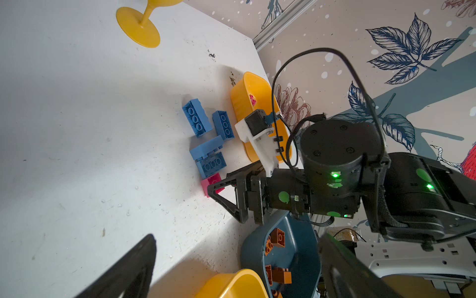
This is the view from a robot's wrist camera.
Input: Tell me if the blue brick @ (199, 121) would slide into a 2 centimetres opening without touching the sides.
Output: No
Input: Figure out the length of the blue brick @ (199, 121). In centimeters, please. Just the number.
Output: 6.4
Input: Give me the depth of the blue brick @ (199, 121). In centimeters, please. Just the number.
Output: 32.7
